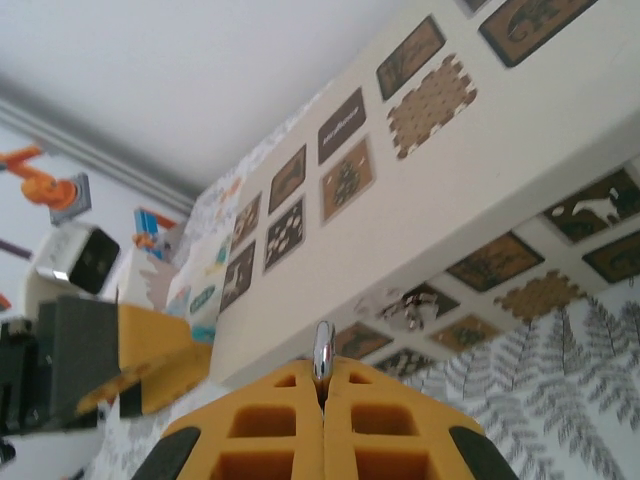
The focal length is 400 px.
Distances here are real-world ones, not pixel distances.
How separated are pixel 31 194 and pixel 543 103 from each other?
2.887 ft

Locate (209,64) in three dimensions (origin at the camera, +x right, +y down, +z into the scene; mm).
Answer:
(-170, -267, 598)

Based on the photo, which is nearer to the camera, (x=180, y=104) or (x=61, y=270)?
(x=61, y=270)

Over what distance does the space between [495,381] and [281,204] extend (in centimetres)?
15.0

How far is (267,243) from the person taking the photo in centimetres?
23.5

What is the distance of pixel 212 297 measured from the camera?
1.158 feet

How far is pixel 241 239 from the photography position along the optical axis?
27.3cm

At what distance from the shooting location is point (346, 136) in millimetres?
213

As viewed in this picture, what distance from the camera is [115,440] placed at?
0.57 m

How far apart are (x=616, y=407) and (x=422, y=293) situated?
0.258ft

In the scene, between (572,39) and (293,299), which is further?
(293,299)

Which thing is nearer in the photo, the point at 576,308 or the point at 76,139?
the point at 576,308

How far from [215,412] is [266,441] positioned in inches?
0.52

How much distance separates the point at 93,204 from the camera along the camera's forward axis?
31.77 inches

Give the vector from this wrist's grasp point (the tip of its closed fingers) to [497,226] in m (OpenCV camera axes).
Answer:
(0.055, -0.038, 0.031)

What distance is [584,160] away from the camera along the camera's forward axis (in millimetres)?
104

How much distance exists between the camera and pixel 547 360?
6.54 inches

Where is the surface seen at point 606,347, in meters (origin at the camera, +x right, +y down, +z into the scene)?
(0.111, 0.042, 0.151)

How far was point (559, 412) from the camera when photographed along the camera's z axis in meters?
0.15

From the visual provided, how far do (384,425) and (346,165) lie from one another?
0.475 ft

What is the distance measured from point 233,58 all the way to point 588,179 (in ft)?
1.86

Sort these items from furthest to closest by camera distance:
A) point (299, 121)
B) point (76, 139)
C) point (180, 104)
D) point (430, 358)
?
point (76, 139) > point (180, 104) > point (299, 121) > point (430, 358)

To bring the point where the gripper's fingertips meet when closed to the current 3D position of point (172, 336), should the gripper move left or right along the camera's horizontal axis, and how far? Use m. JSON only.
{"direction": "left", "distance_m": 0.083}

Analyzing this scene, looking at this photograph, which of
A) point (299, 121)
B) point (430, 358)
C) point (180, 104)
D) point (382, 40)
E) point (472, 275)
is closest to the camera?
point (472, 275)

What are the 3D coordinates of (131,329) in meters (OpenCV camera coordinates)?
(-0.099, 0.047, 0.204)

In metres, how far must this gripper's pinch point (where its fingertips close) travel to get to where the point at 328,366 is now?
0.01

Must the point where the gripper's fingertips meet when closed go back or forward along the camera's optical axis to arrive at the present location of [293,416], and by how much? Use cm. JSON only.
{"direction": "back", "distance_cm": 2.2}
